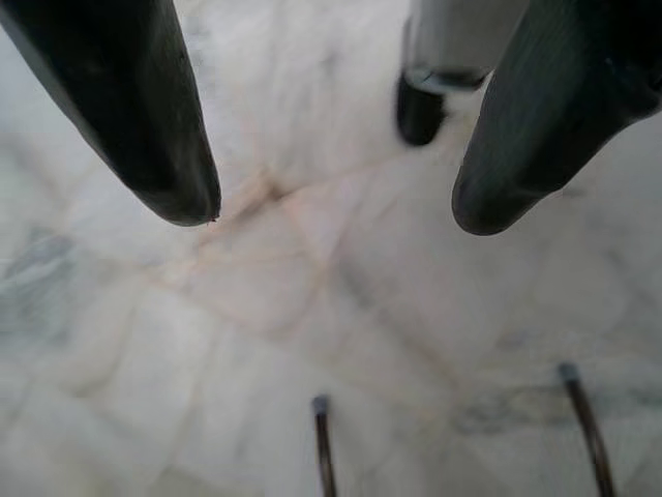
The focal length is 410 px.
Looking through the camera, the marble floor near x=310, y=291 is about 64.3 centimeters away.
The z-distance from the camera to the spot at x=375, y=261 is 63.8 centimeters.
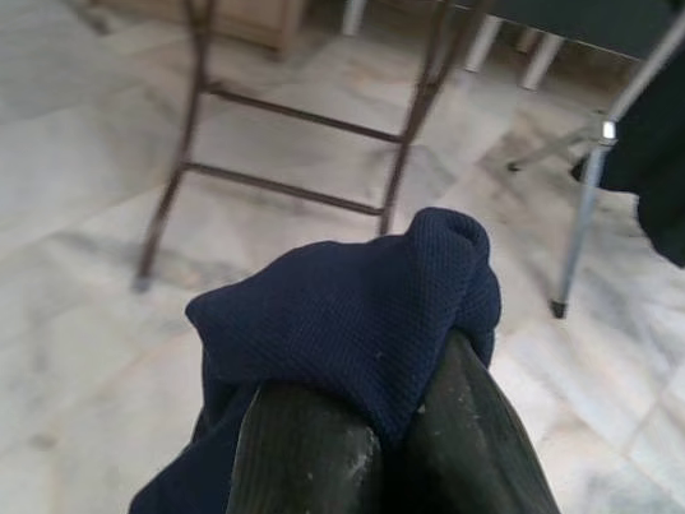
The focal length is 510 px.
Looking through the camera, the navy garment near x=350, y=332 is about 6.5 centimeters away.
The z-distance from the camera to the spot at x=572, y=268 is 102.3 centimeters.
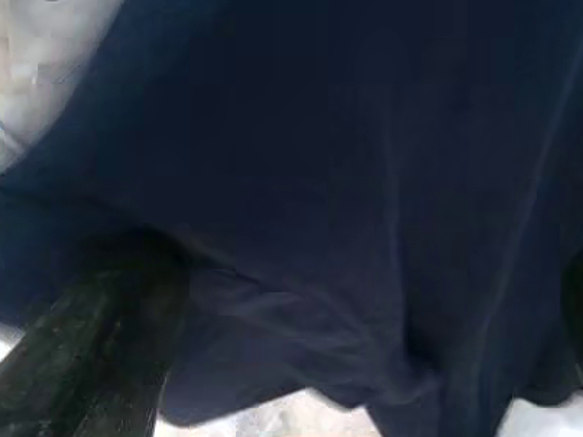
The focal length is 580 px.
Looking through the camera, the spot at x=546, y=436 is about 67.3 centimeters away.
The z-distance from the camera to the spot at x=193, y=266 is 9.8 centimeters.
